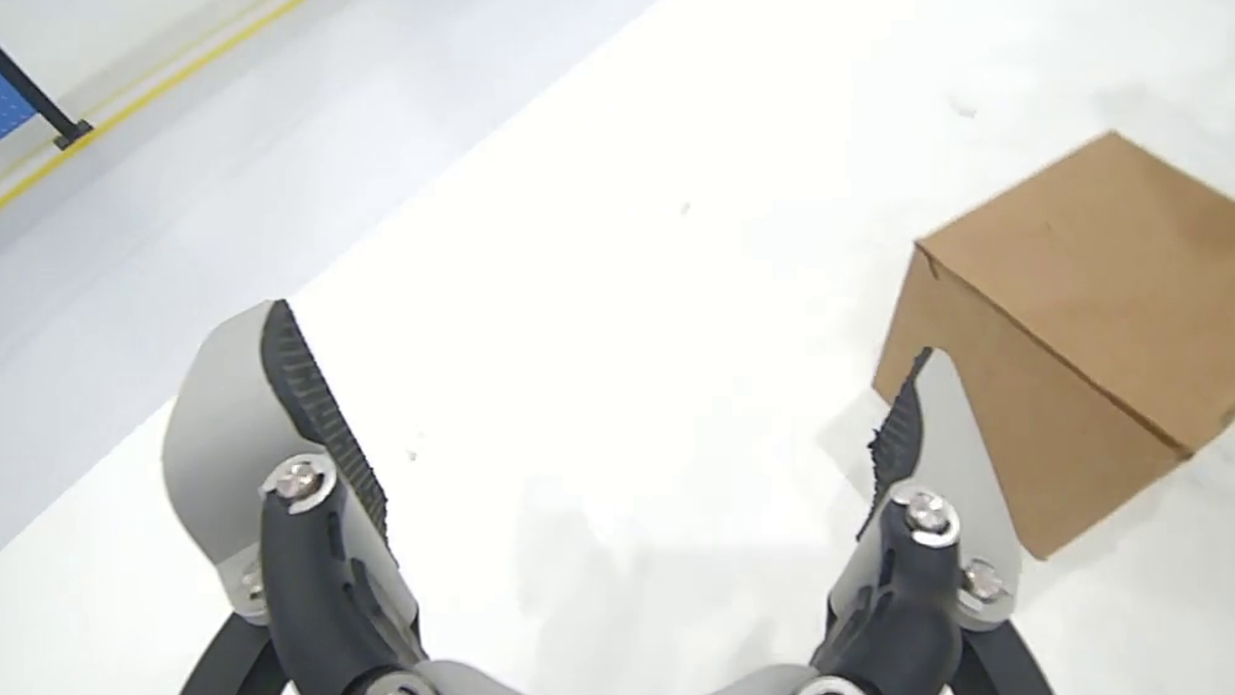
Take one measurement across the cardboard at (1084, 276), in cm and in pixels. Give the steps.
True span ≈ 8.2 cm
Endpoints: (1014, 188), (1214, 437)
Span in pixels = √((1214 - 1014)² + (437 - 188)²) = 319 px
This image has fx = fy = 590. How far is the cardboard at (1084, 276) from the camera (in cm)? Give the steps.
Depth = focal length × true span / span in pixels = 590 × 8.2 / 319 = 15.2 cm
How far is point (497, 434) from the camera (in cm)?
25.0
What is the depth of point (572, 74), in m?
0.399
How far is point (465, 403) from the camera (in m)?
0.262
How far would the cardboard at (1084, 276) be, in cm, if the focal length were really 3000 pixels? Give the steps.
Depth = focal length × true span / span in pixels = 3000 × 8.2 / 319 = 77.1 cm
